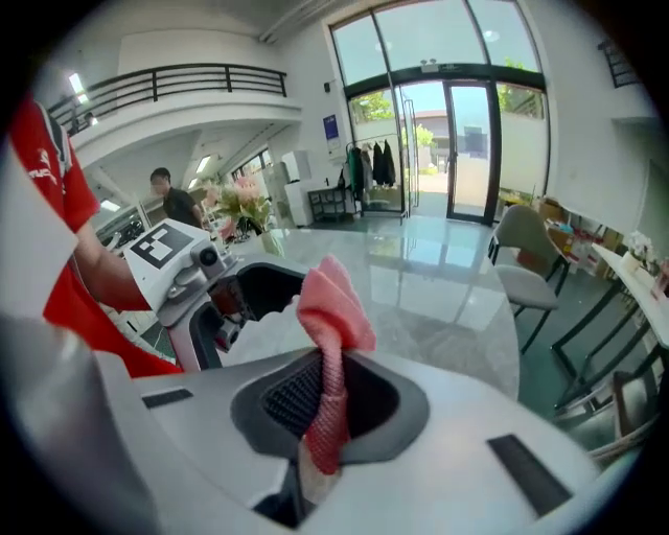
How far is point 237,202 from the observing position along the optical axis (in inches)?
14.54

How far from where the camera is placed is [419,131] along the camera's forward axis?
200.8 cm

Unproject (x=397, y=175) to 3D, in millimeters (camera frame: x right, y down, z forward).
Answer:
(1145, -1780, 2594)

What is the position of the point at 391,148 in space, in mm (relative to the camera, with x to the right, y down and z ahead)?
(989, -2186, 2359)

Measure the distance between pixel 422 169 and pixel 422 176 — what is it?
116 mm

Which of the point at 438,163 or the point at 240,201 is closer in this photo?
the point at 240,201

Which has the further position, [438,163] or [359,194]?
[359,194]

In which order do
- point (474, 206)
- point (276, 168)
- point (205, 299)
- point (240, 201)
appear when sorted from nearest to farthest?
1. point (205, 299)
2. point (240, 201)
3. point (474, 206)
4. point (276, 168)

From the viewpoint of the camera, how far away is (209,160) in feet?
9.596

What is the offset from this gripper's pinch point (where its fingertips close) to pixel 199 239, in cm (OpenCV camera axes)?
(-13.9, -8.5, 2.8)

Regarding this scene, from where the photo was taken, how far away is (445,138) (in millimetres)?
1841

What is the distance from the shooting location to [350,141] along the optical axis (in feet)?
8.186

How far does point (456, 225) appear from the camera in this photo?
7.568 feet

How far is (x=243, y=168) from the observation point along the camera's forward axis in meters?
4.336

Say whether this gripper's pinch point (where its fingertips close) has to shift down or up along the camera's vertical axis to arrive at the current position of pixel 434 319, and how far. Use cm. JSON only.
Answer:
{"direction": "down", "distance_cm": 4.9}

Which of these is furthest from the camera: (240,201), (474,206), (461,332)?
(474,206)

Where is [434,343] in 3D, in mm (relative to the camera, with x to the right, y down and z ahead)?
(182, 137, 252)

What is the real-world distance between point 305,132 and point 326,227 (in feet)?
7.164

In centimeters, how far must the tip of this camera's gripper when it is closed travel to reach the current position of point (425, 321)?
26.8

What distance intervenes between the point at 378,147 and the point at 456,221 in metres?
1.909

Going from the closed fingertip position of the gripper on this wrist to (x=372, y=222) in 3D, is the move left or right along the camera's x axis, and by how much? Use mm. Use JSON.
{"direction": "right", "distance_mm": 714}

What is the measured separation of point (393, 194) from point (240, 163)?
4.880 meters

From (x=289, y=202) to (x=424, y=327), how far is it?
390.9 cm

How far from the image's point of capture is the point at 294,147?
10.198 ft

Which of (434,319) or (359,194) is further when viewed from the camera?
(359,194)

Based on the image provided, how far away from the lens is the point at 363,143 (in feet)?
8.082

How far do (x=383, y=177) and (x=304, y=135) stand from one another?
2.003 metres
